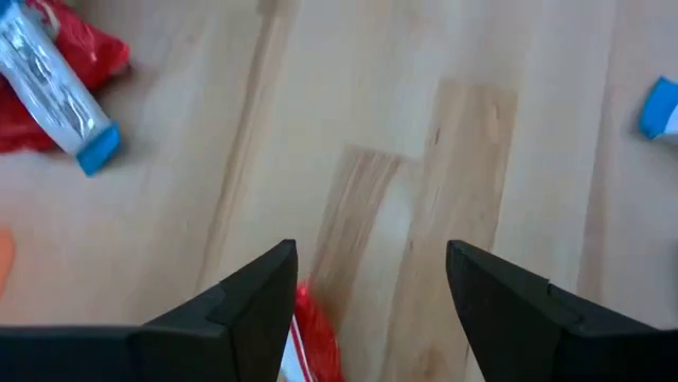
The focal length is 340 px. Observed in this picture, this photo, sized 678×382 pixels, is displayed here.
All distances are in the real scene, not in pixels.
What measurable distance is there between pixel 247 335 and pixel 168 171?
0.144 m

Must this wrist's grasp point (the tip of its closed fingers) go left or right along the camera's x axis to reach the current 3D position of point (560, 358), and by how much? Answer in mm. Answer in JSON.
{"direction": "right", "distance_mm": 28}

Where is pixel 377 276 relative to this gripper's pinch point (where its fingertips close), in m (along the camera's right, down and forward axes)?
(0.008, 0.022, 0.062)

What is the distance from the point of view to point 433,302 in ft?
0.553

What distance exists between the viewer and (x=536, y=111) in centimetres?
18.1

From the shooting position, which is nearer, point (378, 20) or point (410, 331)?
point (410, 331)

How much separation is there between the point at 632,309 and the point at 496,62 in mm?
142

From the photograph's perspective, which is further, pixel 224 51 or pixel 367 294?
pixel 224 51

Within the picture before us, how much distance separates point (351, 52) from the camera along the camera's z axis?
0.619ft

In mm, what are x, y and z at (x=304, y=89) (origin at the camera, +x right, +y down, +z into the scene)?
(-20, -57, 186)

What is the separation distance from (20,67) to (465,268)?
0.222 metres

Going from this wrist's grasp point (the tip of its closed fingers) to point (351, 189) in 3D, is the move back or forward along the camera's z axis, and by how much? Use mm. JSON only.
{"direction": "forward", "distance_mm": 68}

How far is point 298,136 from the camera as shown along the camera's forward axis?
0.183m

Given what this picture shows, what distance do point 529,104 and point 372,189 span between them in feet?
0.313

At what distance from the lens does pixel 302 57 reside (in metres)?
0.189

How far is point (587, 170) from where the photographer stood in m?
0.175

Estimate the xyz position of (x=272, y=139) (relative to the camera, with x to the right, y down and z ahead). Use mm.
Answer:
(-37, -29, 183)

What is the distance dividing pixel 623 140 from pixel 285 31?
19.0 cm

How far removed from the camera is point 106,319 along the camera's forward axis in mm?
172

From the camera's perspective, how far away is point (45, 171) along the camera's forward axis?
184mm

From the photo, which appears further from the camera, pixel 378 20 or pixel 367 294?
pixel 378 20

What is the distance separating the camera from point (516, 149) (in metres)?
0.178

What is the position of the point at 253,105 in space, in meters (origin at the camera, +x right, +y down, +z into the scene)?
(-0.048, -0.048, 0.186)

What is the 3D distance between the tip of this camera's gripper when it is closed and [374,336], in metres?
0.077

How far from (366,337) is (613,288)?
124 millimetres
